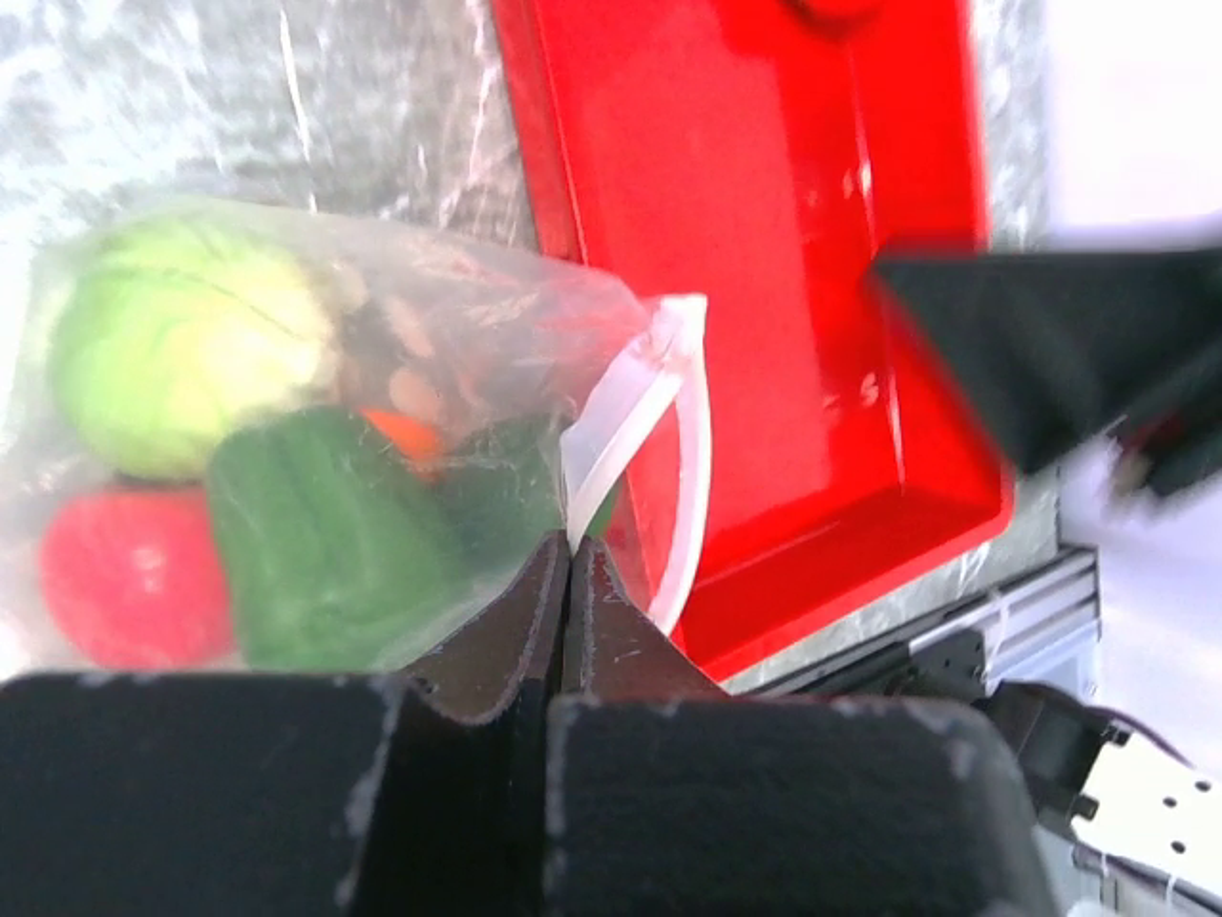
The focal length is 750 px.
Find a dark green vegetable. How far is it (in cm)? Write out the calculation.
Position in the image: (340, 554)
Edge pixels: (224, 565), (442, 517)
Apparent size = sqrt((442 - 224)^2 + (565 - 517)^2) = 223 px
True size: about 8.0 cm
Distance from the camera = focal length * true size / apparent size = 750 * 8.0 / 223 = 26.9 cm
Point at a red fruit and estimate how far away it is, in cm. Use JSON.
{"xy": [134, 577], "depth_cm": 26.9}
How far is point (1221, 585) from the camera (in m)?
0.626
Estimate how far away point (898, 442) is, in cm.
54.1
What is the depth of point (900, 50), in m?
0.462
